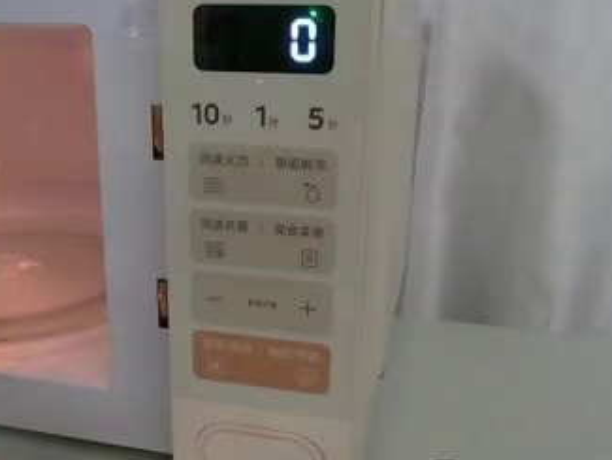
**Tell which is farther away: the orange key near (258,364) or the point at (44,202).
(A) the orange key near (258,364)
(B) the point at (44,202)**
B

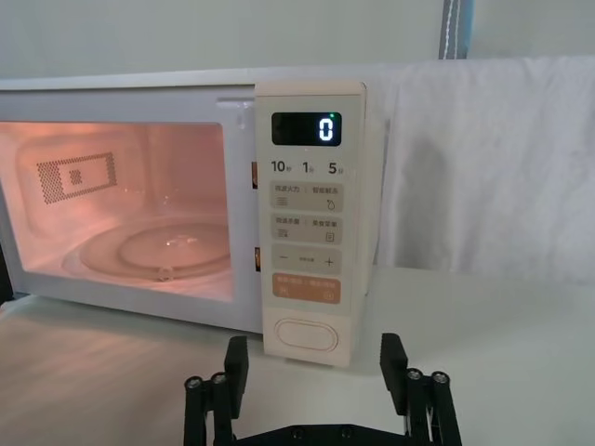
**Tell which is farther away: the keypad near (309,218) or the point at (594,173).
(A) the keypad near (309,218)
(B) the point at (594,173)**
B

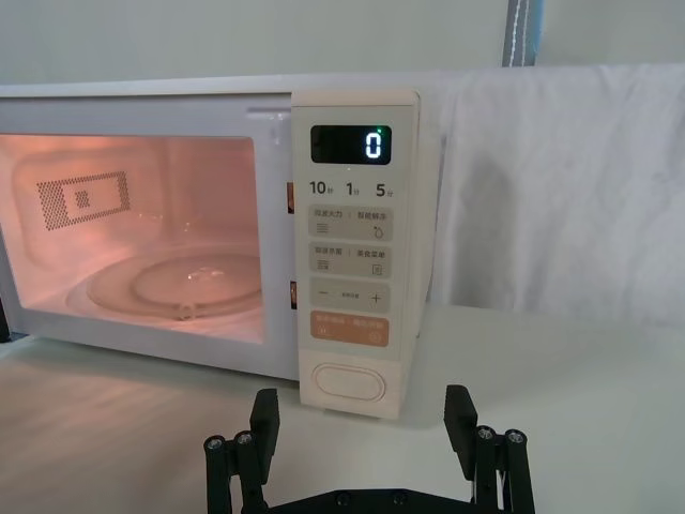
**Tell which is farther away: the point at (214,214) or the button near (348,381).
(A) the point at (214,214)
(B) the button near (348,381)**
A

